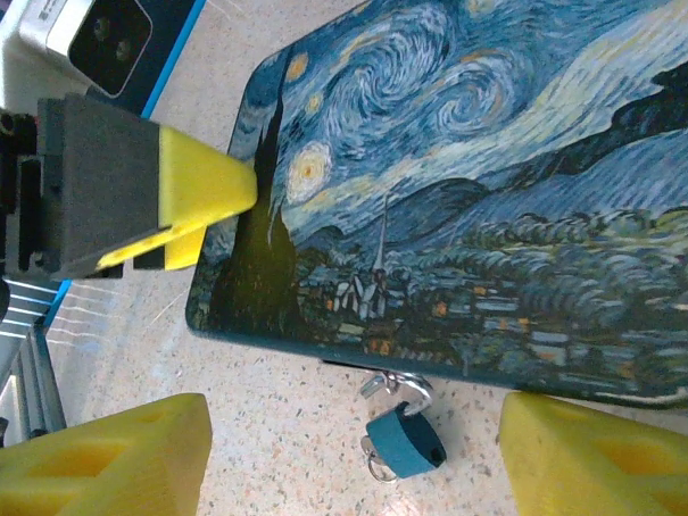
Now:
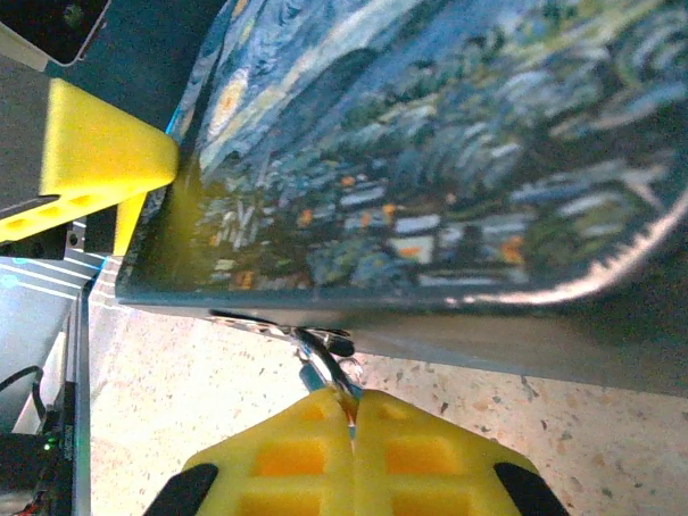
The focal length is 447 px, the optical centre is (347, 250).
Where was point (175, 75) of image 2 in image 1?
[128, 101]
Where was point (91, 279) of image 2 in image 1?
[42, 315]
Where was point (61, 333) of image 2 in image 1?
[12, 376]
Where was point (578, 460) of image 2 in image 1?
hidden
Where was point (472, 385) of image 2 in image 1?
hidden
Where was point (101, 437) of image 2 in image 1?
hidden
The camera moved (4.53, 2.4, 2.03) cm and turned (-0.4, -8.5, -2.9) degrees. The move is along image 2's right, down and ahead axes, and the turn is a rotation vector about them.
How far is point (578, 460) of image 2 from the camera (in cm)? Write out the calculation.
Match in image 1: hidden, so can't triangulate
Depth by eye ≈ 9.7 cm
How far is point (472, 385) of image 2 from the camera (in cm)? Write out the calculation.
Match in image 1: hidden, so can't triangulate
Depth by eye ≈ 12.2 cm
